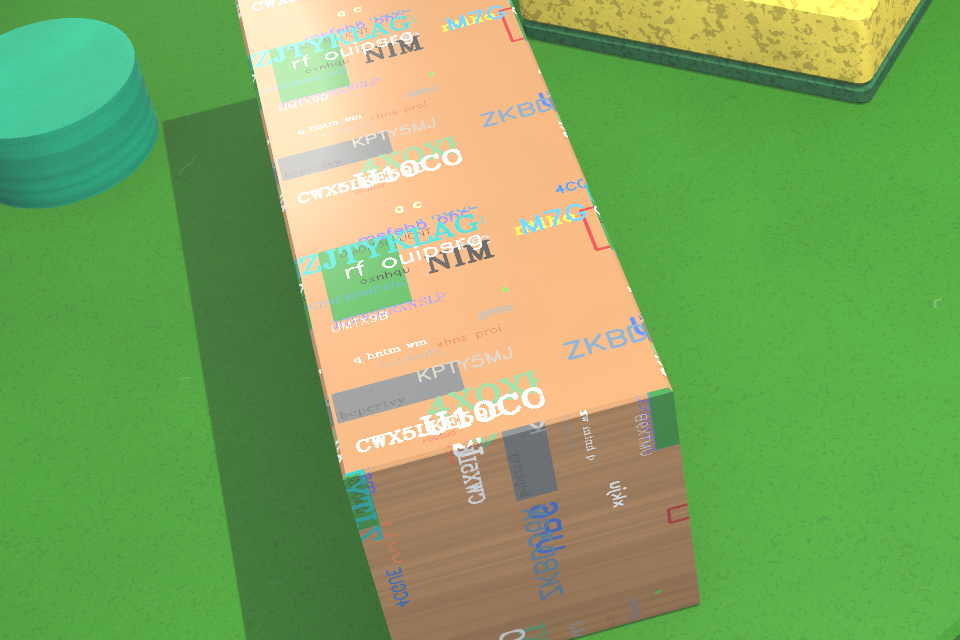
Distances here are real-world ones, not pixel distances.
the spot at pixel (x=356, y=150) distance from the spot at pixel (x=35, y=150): 14 cm
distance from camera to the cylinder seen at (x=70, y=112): 58 cm
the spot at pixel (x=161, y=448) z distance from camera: 52 cm
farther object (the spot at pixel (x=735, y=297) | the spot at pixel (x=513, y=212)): the spot at pixel (x=735, y=297)
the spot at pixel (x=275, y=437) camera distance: 51 cm
